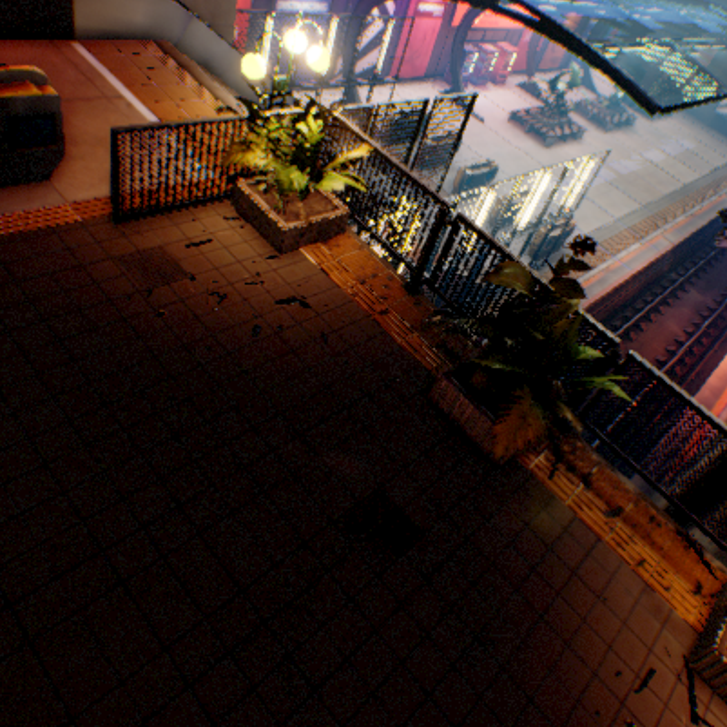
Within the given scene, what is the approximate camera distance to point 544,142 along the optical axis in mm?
27929

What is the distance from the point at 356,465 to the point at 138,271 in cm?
318

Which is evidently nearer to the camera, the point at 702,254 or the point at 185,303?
the point at 185,303

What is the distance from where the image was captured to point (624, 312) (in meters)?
21.7

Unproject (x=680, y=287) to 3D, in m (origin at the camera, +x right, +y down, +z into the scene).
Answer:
(14.25, -3.45, 24.15)

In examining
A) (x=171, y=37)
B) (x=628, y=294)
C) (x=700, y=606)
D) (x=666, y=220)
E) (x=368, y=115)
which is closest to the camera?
(x=700, y=606)

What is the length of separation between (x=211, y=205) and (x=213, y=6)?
10.5 meters

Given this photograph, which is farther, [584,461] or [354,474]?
[584,461]

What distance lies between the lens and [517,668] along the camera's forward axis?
4716 millimetres

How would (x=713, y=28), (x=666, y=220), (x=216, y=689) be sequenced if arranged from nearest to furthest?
(x=216, y=689) → (x=666, y=220) → (x=713, y=28)

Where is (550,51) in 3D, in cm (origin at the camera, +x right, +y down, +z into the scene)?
(1205, -2022, 3439)

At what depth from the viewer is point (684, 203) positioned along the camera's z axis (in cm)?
2768

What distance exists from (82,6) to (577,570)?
1044 centimetres

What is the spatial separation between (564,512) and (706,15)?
3653 centimetres

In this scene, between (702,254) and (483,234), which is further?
(702,254)

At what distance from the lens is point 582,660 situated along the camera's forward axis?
4.86 metres

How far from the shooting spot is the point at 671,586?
216 inches

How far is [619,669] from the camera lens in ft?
16.0

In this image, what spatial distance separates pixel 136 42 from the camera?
995cm

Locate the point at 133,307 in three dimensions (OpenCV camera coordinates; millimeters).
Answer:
(-2271, -611, 6185)

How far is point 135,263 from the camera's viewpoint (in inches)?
259

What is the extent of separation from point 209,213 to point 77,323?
231 centimetres

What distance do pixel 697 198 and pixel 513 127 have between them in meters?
10.9
